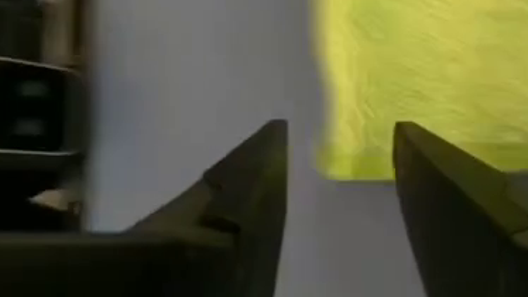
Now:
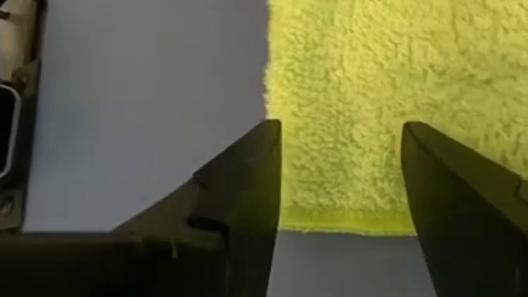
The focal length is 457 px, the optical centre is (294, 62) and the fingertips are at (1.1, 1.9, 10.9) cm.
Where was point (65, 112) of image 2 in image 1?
[121, 90]
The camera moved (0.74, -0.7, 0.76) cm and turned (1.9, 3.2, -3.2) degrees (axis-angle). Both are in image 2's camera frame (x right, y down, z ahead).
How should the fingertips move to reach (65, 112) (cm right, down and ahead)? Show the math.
In image 1: (121, 90)
Lens distortion: small
Without the rotation = (121, 90) rotated by (-1.9, -3.2, 3.2) degrees = (89, 95)
Shift in x = 89 - 65 = 24 px
Pixels from centre = 89 - 294 = -205 px
Depth = (focal length * move right - pixels from centre * move ahead) / shift = (457 * 0.74 - (-205) * 0.76) / 24 = (338.18 - (-155.8)) / 24 = 493.98 / 24 = 20.6 cm
Right of the camera = (x - centre x) * depth / focal length = (65 - 294) * 20.6 / 457 = -10.3 cm
Down from the camera = (y - centre y) * depth / focal length = (112 - 62) * 20.6 / 457 = 2.3 cm
Offset = (right, down, depth) - fingertips = (-10.3, 2.3, 20.6) - (1.1, 1.9, 10.9) = (-11.4, 0.4, 9.7) cm
Between the fingers? no
